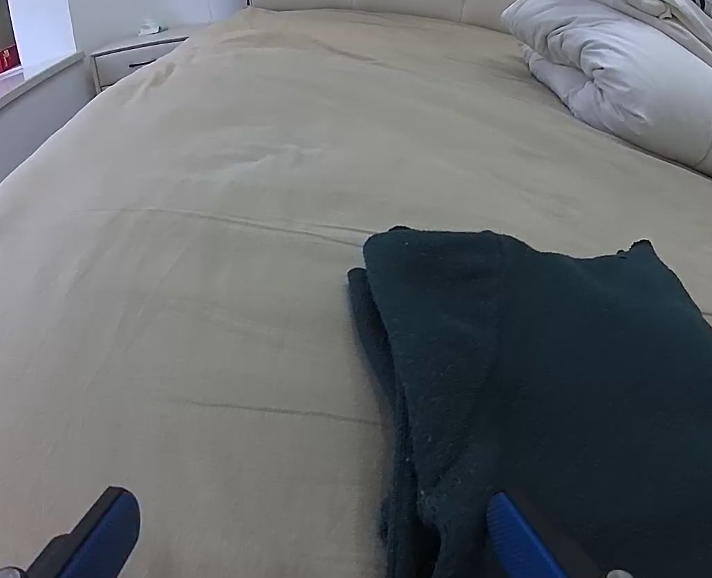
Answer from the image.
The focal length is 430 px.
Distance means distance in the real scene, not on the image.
The vector from the point at <5, 405> to the point at <477, 286> has a length of twenty-six centimetres.
The vector from the point at <93, 183> to the point at <348, 475> has a length of thirty-two centimetres.
The vector from the point at <2, 540> to the point at <530, 142> has a length of fifty-nine centimetres.
Along the camera's viewing axis, the point at <477, 286> is twenty-three centimetres out.
Measured from the camera, the point at <93, 183> is thirty-one centimetres away.
The estimated depth of the point at <5, 405> from the camera is fifteen centimetres.
The estimated depth of the point at <2, 540> from the camera is eleven centimetres.
The camera sees the point at <213, 251> at a depth of twenty-five centimetres.
